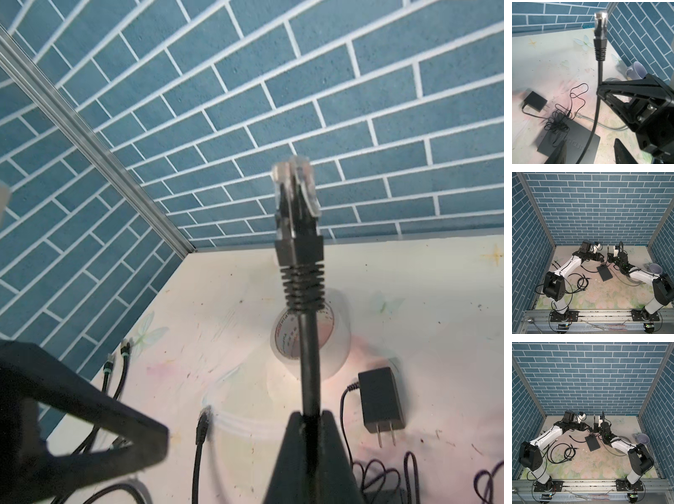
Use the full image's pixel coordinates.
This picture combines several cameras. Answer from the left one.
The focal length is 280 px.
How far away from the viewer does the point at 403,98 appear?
30.7 centimetres

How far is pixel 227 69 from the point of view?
40.5 cm

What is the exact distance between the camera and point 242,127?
460 millimetres

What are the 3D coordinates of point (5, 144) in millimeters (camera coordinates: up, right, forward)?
(172, -411, 595)

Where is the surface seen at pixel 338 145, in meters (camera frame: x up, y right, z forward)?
(0.141, 0.126, 0.392)

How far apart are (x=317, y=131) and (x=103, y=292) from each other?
1.812 feet

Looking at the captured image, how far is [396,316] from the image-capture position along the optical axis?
32.5 cm

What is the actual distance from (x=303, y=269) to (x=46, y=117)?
720mm

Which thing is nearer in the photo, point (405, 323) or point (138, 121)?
point (405, 323)

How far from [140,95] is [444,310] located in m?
0.553

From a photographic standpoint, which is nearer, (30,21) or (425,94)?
(425,94)

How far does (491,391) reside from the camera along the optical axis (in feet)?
0.723

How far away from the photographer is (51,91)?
2.040 feet

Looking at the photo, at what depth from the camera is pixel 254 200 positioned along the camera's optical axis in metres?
0.567

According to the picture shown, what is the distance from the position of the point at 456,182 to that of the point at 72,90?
672mm

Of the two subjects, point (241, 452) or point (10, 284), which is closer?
point (241, 452)

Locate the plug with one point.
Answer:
(297, 205)

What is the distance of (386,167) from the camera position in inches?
14.77
